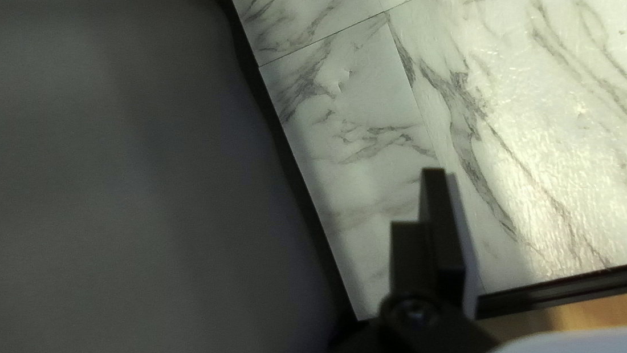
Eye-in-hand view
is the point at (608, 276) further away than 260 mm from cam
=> Yes
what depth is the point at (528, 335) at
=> 616 mm
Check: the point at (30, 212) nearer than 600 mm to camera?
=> Yes
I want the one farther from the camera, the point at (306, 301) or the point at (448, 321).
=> The point at (306, 301)
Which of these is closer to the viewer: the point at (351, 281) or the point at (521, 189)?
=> The point at (521, 189)
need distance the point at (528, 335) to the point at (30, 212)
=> 472 mm
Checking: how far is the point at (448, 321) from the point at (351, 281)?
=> 613 mm
